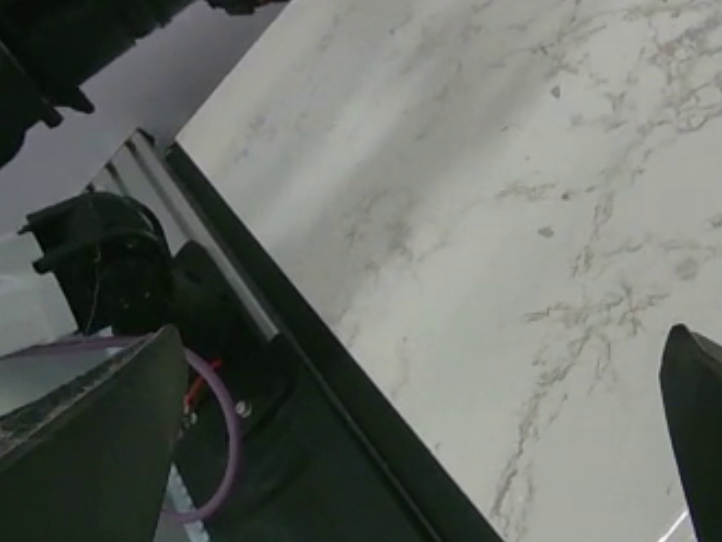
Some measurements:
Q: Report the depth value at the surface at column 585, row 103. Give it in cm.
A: Around 52.7 centimeters.
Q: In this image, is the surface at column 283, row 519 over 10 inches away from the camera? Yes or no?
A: Yes.
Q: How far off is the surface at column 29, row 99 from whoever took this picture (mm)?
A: Around 461 millimeters.
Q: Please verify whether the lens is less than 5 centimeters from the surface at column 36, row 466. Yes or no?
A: No.
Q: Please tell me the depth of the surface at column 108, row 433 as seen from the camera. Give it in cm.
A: Around 12.0 centimeters.
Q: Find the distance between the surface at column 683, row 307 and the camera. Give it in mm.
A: Around 428 millimeters.
